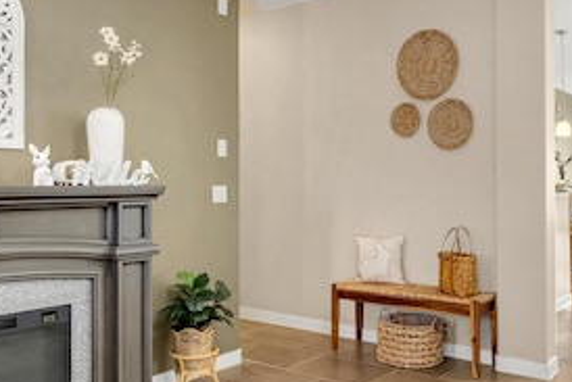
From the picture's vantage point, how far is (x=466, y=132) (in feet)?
12.5

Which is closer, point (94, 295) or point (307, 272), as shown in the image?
point (94, 295)

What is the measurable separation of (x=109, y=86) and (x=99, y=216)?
0.83 metres

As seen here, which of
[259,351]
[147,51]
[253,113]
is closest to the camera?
[147,51]

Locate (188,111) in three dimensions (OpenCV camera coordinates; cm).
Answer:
(-57, -50, 383)

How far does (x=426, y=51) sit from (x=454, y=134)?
0.63 metres

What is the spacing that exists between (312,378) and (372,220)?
1294mm

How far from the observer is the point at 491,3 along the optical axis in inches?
144

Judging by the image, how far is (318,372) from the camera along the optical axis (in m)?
3.75

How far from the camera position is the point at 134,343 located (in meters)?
3.10

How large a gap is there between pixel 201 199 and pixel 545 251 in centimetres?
220

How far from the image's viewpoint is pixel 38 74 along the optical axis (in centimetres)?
321

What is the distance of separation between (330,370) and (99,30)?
2.44 meters

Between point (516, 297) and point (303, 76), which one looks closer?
point (516, 297)

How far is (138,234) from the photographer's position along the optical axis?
3144mm

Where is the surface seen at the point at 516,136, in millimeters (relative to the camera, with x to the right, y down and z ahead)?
(1474, -345, 3519)

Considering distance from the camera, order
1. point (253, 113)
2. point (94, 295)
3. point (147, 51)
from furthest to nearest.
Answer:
1. point (253, 113)
2. point (147, 51)
3. point (94, 295)

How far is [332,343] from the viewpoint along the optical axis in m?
4.24

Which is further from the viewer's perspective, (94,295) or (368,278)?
(368,278)

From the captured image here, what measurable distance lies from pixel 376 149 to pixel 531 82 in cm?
129

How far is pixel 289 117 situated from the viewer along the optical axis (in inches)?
194

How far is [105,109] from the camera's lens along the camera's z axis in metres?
3.14

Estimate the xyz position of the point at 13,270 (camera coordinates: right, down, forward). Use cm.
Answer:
(-114, 34, 276)
